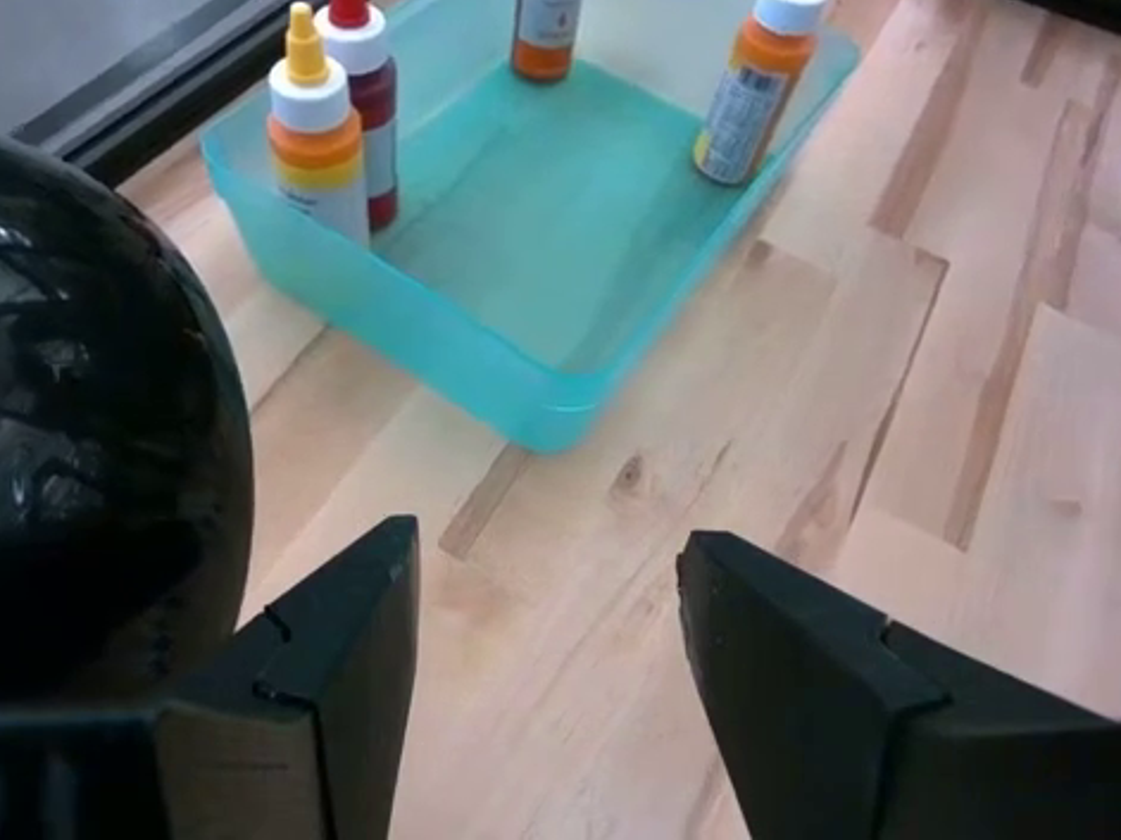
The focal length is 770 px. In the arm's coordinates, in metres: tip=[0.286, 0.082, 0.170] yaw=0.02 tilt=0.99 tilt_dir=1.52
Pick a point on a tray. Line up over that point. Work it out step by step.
Tray: pixel (505, 362)
Going straight down, the gripper lands at: (469, 788)
Gap right in the picture ~ 0.005 m
Gap up in the picture ~ 0.121 m
Picture right, in the arm's axes = (cos(yaw), sin(yaw)) = (cos(0.02), sin(0.02)) = (1.000, 0.020)
Picture up, in the arm's axes = (-sin(yaw), cos(yaw)) = (-0.020, 1.000)
Move = gap right * picture right + gap up * picture up = 0.005 * (1.000, 0.020) + 0.121 * (-0.020, 1.000) = (0.003, 0.121) m
Goal = tip + move = (0.286, 0.082) + (0.003, 0.121) = (0.289, 0.203) m
Length of the move = sqrt(0.003**2 + 0.121**2) = 0.121 m
Lined up already (within 0.02 m)? 0.121 >= 0.02, so no
